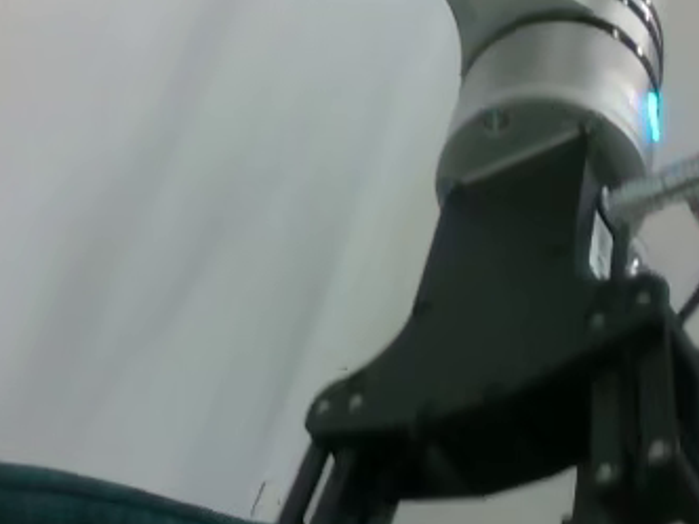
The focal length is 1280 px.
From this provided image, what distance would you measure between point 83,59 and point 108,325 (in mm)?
212

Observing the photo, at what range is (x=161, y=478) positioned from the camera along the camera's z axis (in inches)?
41.54

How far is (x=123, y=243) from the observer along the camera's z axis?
842 millimetres

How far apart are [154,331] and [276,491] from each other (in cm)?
49.4

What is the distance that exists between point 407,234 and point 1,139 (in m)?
0.882

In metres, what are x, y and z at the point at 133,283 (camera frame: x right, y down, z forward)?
(-0.148, 0.015, 0.881)

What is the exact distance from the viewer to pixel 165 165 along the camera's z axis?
2.825ft

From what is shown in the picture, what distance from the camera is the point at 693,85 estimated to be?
169.8 centimetres

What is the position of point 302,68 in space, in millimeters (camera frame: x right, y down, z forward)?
(-37, -152, 1021)

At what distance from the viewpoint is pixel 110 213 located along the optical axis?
0.813 metres

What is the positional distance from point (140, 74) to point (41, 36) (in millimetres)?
117

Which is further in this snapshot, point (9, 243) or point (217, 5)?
point (217, 5)

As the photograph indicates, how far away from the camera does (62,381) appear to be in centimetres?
83.0

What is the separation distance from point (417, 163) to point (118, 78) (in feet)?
2.351

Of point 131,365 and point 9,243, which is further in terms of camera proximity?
point 131,365

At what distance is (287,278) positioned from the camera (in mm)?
1174

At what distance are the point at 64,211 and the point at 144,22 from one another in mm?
121

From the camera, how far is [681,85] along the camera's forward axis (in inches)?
67.01

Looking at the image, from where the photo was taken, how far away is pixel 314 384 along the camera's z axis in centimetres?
137.7

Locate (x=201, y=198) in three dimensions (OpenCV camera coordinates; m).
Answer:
(-0.107, -0.046, 0.931)
